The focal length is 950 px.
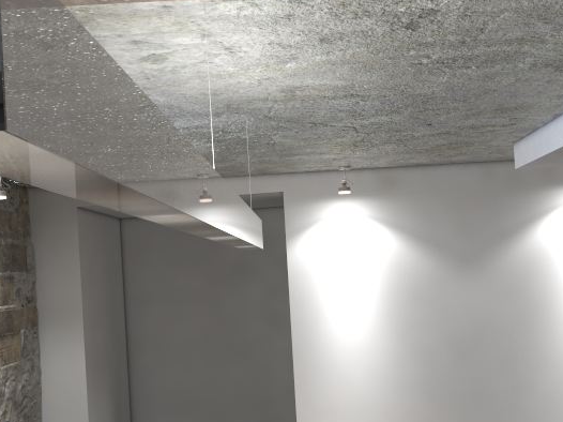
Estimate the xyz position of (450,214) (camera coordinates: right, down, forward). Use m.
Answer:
(1.06, 0.02, 5.94)

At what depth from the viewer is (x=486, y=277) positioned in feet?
19.4

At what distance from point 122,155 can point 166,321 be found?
6.54 metres

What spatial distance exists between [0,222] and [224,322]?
7.74 ft

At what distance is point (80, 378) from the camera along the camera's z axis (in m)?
5.95

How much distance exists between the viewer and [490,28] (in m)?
2.52

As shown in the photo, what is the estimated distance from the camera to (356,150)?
5021 millimetres

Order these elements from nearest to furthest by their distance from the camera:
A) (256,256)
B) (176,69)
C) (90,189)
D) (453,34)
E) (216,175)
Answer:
1. (90,189)
2. (216,175)
3. (453,34)
4. (176,69)
5. (256,256)

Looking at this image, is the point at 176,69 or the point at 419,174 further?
the point at 419,174

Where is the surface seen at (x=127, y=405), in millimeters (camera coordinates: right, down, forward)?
(-1160, 1472, 7198)

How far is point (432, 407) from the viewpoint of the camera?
5875 millimetres

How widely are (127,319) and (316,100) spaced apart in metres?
4.26

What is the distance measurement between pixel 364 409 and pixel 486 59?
343cm

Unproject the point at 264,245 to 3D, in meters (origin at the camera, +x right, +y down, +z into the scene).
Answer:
(-0.13, 0.27, 7.33)

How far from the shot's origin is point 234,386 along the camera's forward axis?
23.9 ft

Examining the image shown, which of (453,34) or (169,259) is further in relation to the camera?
(169,259)

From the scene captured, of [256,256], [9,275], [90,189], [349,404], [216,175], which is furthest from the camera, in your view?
[256,256]

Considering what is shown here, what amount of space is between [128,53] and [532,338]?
4.03 meters

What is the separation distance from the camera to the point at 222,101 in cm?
338

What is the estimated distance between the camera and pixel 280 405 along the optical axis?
7.25 meters

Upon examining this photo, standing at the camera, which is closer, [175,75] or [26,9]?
[26,9]

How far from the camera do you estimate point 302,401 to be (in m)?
5.90

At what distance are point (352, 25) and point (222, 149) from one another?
7.62ft
